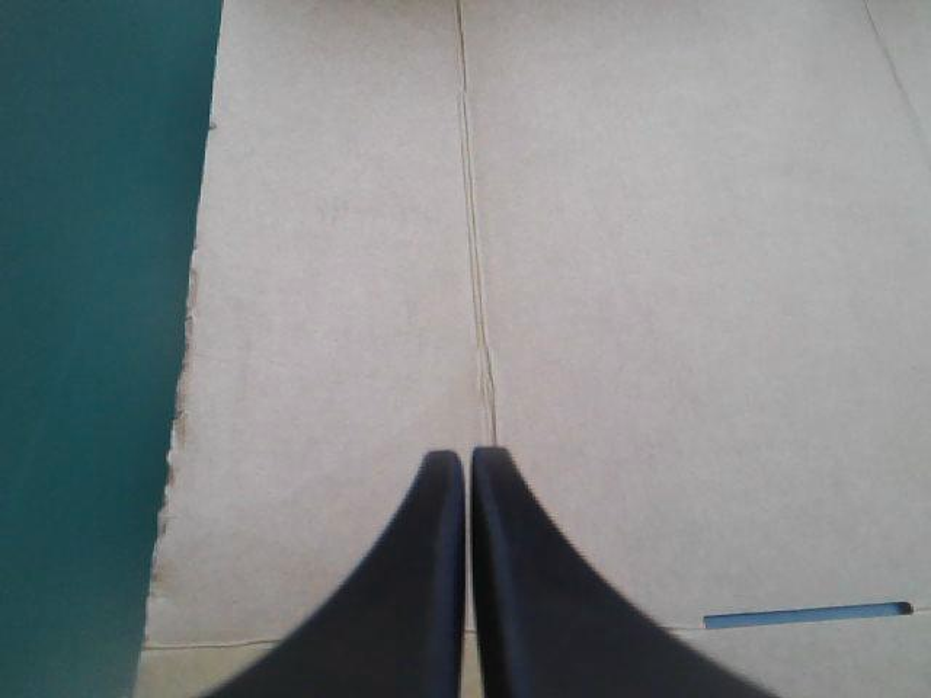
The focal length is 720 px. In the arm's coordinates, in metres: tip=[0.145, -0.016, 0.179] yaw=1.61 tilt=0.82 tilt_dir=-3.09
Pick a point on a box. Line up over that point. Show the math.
Box: pixel (655, 291)
Spot straight below the gripper: (477, 576)
Offset right in the picture ~ 0.066 m
Offset up in the picture ~ 0.090 m
Picture right, in the arm's axes = (cos(yaw), sin(yaw)) = (cos(1.61), sin(1.61)) = (-0.039, 0.999)
Picture up, in the arm's axes = (-sin(yaw), cos(yaw)) = (-0.999, -0.039)
Move = offset right * picture right + offset up * picture up = 0.066 * (-0.039, 0.999) + 0.090 * (-0.999, -0.039) = (-0.092, 0.062) m
Goal = tip + move = (0.145, -0.016) + (-0.092, 0.062) = (0.053, 0.046) m
Distance to move = sqrt((-0.092)**2 + 0.062**2) = 0.111 m
Lined up already (within 0.02 m)? 0.111 >= 0.02, so no
